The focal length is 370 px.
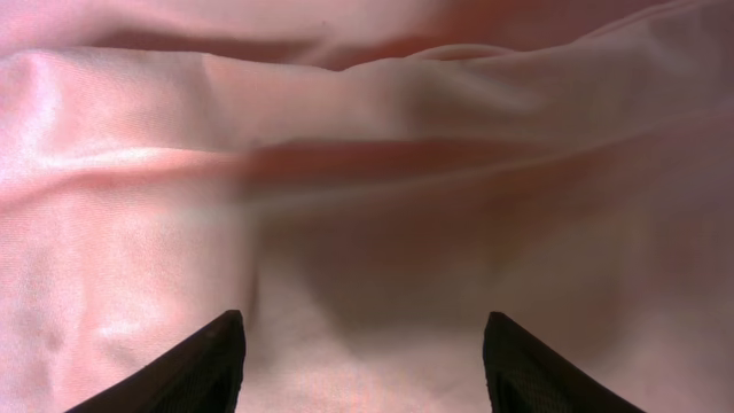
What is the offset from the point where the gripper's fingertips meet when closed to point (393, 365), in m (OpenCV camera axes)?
(0.010, 0.015, 0.020)

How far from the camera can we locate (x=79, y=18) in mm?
99

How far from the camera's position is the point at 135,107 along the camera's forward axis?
0.335 feet

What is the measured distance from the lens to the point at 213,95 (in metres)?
0.103

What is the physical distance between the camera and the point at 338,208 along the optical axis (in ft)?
0.359

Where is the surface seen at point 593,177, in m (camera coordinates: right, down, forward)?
(0.070, -0.008, 0.113)

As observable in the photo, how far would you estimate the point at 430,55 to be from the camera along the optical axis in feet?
0.348

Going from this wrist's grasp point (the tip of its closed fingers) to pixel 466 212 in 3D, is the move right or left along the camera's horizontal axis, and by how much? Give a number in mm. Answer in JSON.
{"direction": "right", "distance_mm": 31}

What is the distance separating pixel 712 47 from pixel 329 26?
0.114m

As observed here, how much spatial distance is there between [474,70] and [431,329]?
0.078 metres

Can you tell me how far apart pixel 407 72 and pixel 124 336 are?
0.369 ft

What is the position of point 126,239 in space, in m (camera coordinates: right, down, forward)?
(-0.069, 0.010, 0.108)

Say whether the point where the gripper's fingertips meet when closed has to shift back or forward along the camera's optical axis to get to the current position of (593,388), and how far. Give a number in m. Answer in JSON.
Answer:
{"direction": "back", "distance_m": 0.035}

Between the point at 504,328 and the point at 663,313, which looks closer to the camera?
the point at 504,328

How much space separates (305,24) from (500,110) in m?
0.060

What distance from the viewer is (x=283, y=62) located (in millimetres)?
107

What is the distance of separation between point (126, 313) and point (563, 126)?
0.461 ft

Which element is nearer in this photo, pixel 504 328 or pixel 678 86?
pixel 504 328

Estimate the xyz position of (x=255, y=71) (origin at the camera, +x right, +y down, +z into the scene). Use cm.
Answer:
(-3.0, -3.7, 10.3)

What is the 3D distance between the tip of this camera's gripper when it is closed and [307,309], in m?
0.024

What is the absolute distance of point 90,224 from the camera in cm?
10.7

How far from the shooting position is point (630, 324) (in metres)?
0.117

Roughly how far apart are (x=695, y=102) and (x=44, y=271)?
0.199 m

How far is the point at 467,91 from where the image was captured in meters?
0.105

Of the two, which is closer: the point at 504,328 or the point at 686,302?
the point at 504,328
